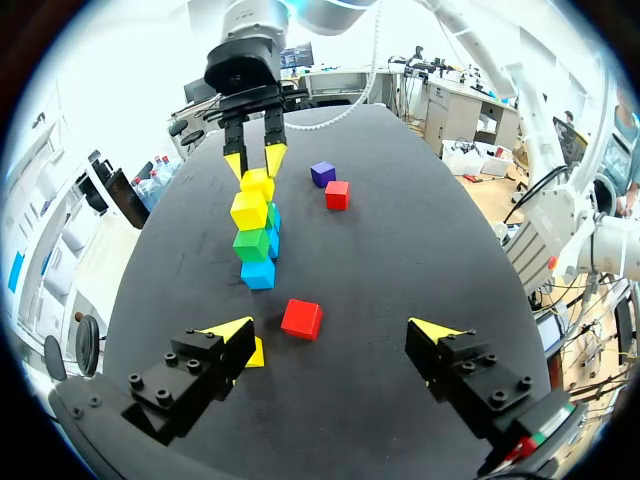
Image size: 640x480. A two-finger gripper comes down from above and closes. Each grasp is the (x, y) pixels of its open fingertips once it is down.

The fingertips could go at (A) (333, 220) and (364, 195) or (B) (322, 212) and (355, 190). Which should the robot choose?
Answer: B

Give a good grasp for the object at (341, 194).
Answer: [[321, 198], [355, 200]]

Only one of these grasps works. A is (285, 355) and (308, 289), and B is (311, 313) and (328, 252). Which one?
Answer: A

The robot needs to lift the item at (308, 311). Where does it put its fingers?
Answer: [[280, 317], [330, 328]]

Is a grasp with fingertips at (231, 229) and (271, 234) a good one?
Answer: Yes

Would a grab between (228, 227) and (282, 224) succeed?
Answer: Yes

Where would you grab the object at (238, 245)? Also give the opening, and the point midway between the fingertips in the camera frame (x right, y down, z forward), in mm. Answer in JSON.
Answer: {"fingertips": [[234, 223], [276, 221]], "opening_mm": 54, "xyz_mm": [-85, -25, 225]}

